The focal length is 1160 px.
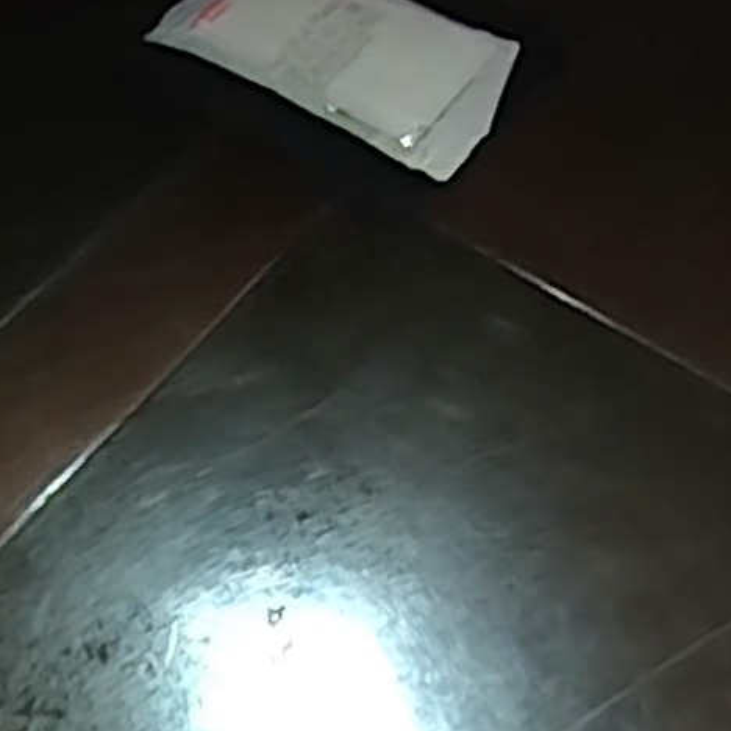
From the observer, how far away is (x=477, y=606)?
1.854 ft

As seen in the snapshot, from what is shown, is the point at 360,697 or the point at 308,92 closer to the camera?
the point at 360,697

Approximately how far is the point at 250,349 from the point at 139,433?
78 millimetres

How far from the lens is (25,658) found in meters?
0.549

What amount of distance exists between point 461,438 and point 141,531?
173mm

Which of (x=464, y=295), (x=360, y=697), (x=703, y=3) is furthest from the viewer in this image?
(x=703, y=3)

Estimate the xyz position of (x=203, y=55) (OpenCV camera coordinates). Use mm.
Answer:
(-103, -199, 748)

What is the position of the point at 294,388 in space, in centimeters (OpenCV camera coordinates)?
(-3.9, 1.2, 63.5)

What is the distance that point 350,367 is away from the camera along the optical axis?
25.40 inches

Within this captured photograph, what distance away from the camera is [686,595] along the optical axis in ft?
1.873

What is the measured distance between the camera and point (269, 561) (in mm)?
579

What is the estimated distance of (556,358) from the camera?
65.3 cm

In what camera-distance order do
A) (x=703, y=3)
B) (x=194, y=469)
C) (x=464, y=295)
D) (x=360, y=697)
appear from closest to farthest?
(x=360, y=697) < (x=194, y=469) < (x=464, y=295) < (x=703, y=3)

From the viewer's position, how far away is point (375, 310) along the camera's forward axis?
66.8 cm

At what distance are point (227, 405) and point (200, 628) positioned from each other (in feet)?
0.408

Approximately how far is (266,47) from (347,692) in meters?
0.415

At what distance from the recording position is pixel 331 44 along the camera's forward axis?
74.9cm

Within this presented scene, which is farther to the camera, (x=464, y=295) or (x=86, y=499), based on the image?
(x=464, y=295)

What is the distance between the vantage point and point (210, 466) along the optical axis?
0.606 metres

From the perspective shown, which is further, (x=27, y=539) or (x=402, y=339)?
(x=402, y=339)

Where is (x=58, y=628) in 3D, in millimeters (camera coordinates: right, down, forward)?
(-145, 124, 556)

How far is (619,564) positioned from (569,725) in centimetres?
8.7

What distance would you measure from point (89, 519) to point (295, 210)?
0.223 m
